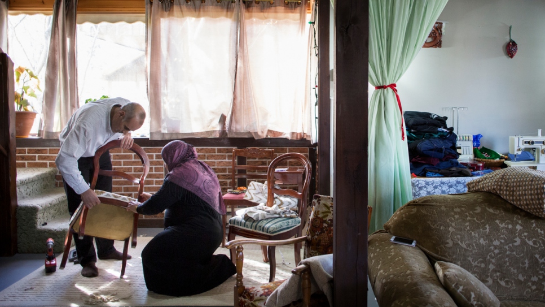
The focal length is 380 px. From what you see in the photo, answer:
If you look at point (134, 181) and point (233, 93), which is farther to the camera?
point (233, 93)

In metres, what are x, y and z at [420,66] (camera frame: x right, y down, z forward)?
(1.70, -1.00, 4.41)

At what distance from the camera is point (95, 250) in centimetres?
356

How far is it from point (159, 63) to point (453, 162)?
3215 mm

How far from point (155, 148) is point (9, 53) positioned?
6.50 feet

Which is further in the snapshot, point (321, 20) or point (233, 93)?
point (233, 93)

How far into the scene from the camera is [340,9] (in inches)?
61.1

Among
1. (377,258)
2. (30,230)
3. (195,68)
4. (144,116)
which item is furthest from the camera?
(195,68)

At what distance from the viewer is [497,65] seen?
447 centimetres

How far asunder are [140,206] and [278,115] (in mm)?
2119

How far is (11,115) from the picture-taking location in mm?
3699

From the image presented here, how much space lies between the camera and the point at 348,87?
5.19 ft

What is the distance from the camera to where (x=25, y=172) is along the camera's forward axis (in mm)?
4234

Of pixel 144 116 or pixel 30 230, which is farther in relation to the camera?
pixel 30 230

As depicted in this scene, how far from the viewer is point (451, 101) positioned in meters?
4.44

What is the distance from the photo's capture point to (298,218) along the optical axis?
9.72ft

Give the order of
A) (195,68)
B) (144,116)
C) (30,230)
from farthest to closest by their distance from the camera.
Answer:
(195,68) → (30,230) → (144,116)

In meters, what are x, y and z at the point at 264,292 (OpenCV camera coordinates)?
(-0.04, 0.66, 1.82)

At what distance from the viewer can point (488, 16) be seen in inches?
175

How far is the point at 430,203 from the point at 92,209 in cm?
235

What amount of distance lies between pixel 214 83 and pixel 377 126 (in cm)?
220

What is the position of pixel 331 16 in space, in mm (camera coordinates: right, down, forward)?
(656, -1525, 4270)

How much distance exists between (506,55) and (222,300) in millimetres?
4180
